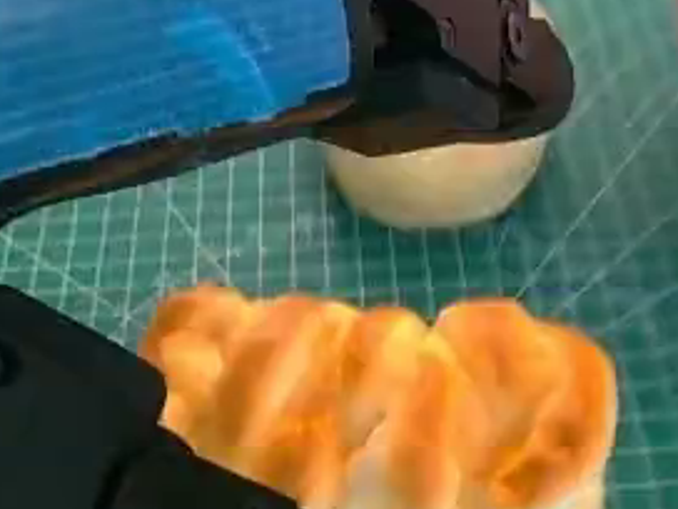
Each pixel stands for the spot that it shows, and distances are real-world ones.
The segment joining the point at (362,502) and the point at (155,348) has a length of 0.06 metres.
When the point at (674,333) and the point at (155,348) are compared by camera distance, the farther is the point at (674,333).
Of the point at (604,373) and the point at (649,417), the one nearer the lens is the point at (604,373).
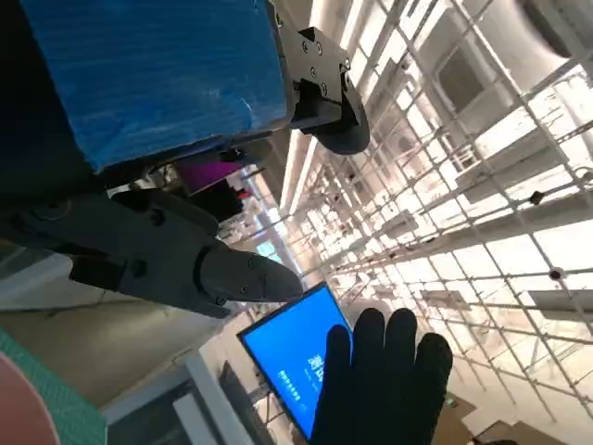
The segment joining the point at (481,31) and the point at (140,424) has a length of 2.90 metres.
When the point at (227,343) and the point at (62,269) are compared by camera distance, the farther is the point at (227,343).
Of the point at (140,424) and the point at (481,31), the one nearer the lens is the point at (140,424).
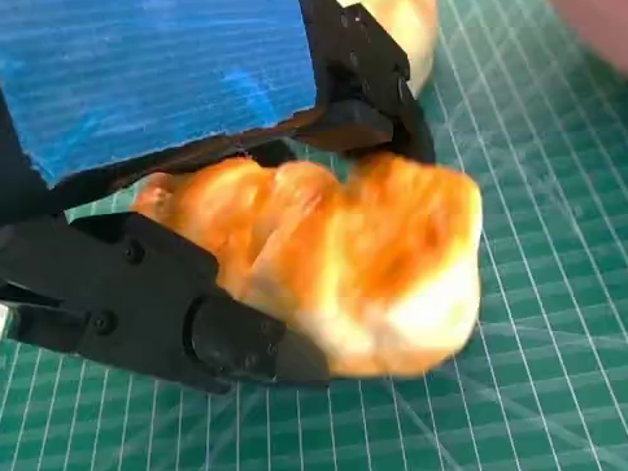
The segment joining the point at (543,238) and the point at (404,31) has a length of 0.09 metres.
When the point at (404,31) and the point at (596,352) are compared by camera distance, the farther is the point at (404,31).
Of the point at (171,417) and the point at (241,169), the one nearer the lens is the point at (241,169).
